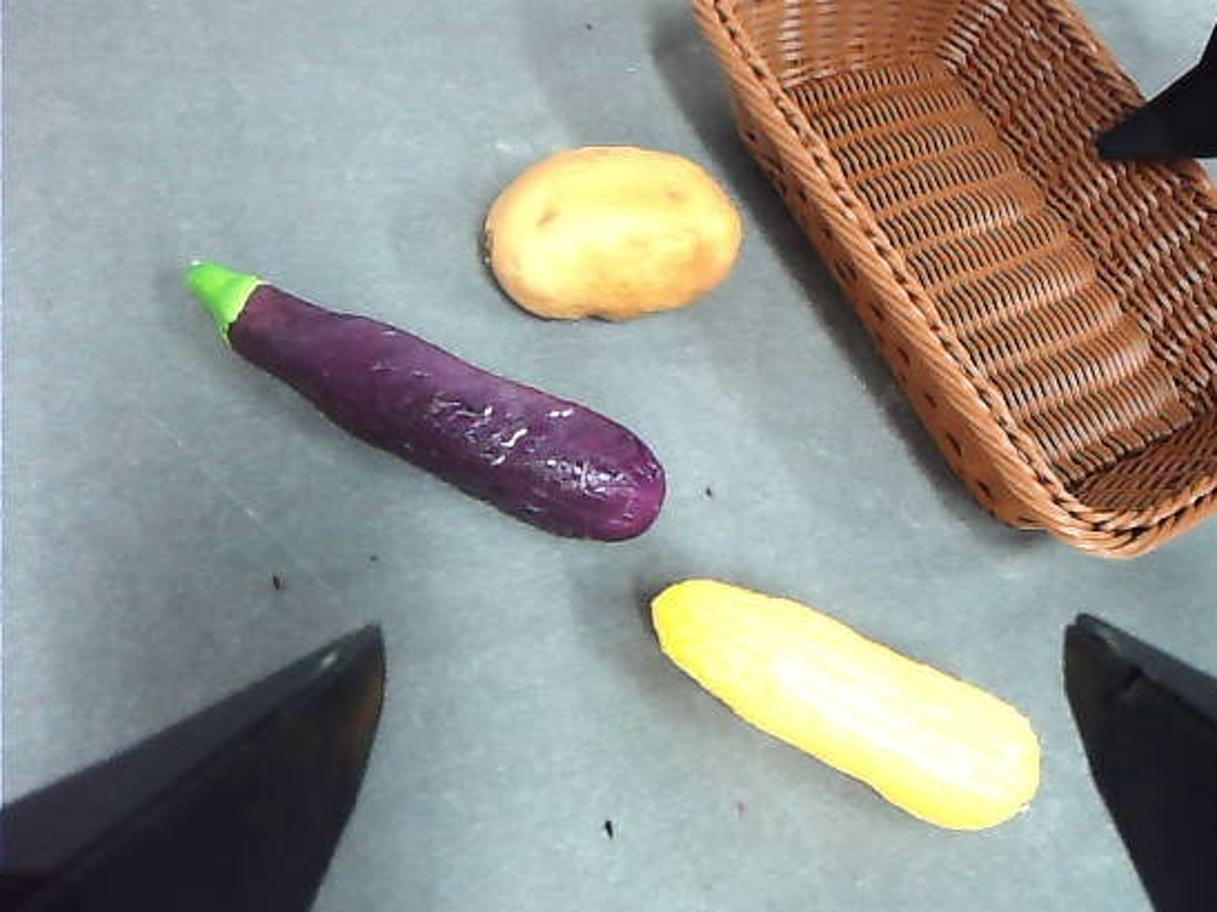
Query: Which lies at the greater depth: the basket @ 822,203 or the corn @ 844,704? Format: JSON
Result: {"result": "basket"}
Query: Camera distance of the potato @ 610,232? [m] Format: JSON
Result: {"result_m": 0.356}
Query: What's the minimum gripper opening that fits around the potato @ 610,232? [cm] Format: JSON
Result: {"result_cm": 6.4}
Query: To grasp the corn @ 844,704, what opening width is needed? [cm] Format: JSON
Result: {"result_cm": 4.0}
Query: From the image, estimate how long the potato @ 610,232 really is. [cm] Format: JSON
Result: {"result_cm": 9.6}
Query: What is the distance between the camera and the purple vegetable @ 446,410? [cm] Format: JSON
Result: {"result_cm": 31.5}
